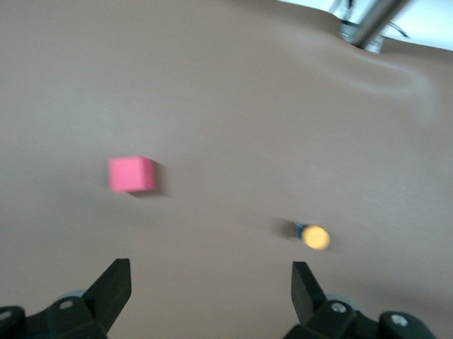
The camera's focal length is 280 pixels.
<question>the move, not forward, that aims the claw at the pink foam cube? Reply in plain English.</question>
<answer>166 mm to the left and 32 mm up in the gripper's frame.</answer>
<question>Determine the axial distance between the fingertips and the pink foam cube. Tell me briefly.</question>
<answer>It's 333 mm.</answer>
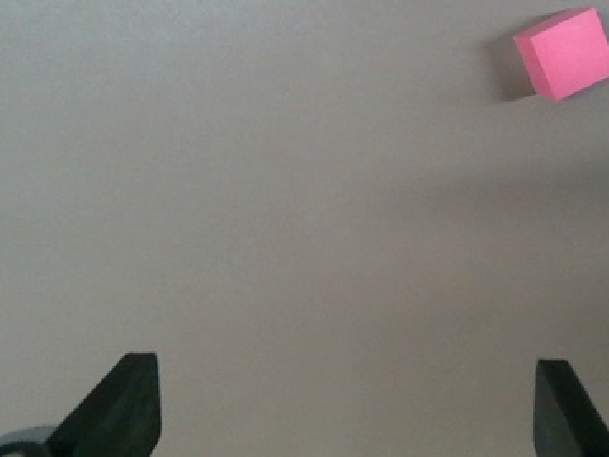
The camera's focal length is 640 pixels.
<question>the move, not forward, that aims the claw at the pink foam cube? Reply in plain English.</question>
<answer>161 mm to the right and 111 mm up in the gripper's frame.</answer>
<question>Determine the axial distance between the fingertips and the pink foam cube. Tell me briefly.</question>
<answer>It's 384 mm.</answer>
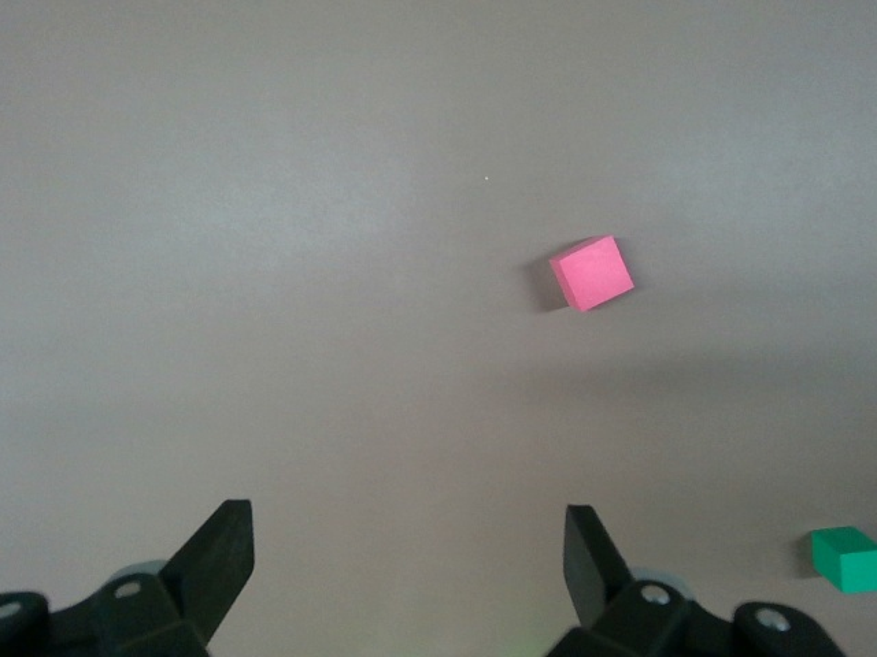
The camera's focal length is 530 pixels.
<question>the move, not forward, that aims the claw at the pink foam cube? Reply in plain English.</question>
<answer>163 mm to the right and 90 mm up in the gripper's frame.</answer>
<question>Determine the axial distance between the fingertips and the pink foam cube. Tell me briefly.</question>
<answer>It's 387 mm.</answer>
